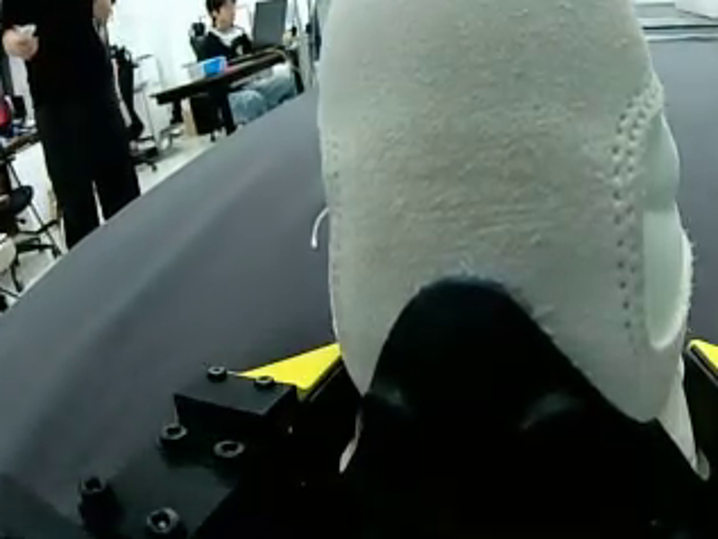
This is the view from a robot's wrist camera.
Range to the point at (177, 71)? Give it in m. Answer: 5.252 m.
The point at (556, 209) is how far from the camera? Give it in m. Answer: 0.062 m.
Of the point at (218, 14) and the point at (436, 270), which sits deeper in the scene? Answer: The point at (218, 14).
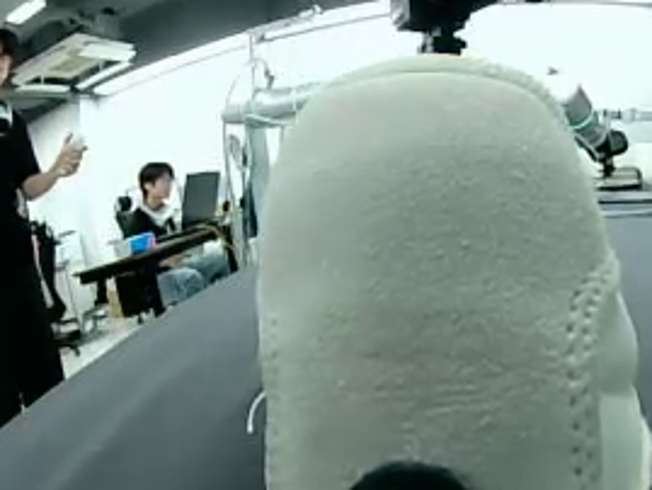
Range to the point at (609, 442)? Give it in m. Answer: 0.065 m.
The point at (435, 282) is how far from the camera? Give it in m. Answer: 0.073 m.
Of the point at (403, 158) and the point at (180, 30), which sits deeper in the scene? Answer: The point at (180, 30).
